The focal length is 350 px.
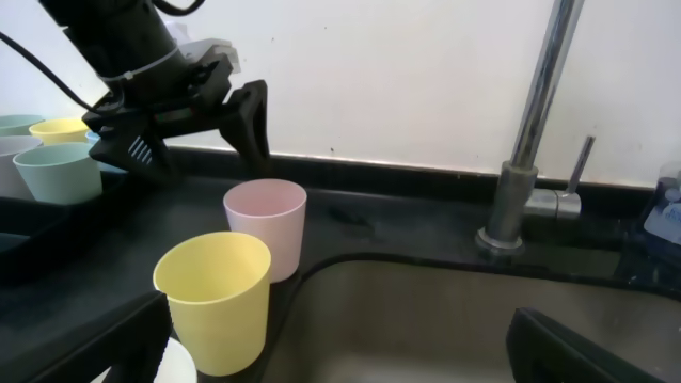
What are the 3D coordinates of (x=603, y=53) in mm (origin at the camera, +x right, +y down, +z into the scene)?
(311, -163, 414)

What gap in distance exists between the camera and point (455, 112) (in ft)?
1.518

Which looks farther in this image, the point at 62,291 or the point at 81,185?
the point at 81,185

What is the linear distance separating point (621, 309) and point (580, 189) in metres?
0.165

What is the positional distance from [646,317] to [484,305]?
0.525 feet

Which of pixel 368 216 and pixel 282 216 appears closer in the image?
pixel 282 216

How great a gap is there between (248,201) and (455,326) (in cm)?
27.0

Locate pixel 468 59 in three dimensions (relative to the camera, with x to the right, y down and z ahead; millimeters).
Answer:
(158, -164, 433)

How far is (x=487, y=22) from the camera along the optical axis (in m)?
0.414

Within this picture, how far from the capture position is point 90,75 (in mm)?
511

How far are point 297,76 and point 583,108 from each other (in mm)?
369

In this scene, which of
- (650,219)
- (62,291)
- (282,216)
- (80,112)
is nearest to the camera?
(282,216)

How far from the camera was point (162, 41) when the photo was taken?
0.800 feet

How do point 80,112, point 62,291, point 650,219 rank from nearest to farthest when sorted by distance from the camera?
point 62,291 → point 650,219 → point 80,112

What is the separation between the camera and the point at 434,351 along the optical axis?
14.14 inches

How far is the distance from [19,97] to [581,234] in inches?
33.17

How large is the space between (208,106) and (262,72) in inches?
9.51

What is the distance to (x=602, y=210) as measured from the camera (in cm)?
47.4

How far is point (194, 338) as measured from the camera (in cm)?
22.8

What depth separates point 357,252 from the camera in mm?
392

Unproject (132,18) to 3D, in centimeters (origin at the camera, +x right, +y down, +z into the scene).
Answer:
(-13.3, -11.0, 22.2)

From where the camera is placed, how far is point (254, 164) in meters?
0.296

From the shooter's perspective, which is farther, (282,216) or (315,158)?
(315,158)
